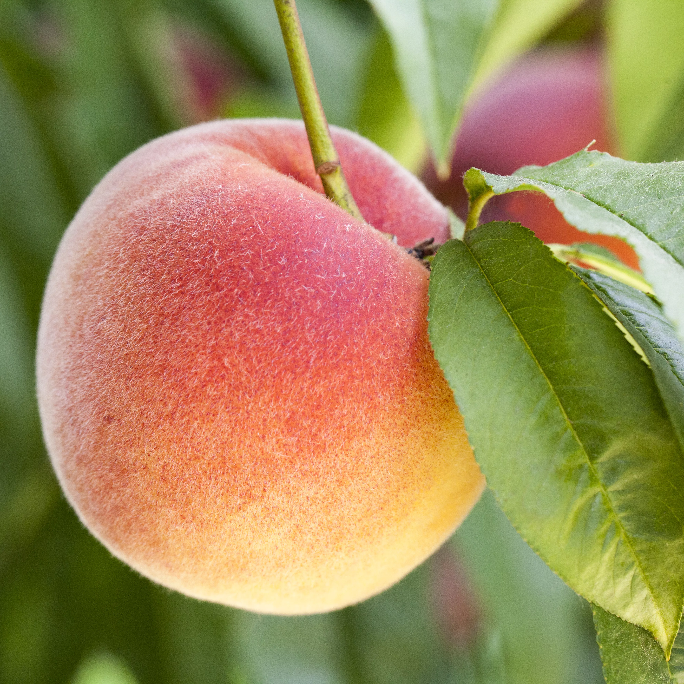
measured depth of the ripe peach at (253, 373) (cm): 14.8
depth reading for the blurred red fruit at (534, 136) (cm): 29.0
real distance pixel (338, 376) to the leaf midrib at (578, 442) (cm): 3.2
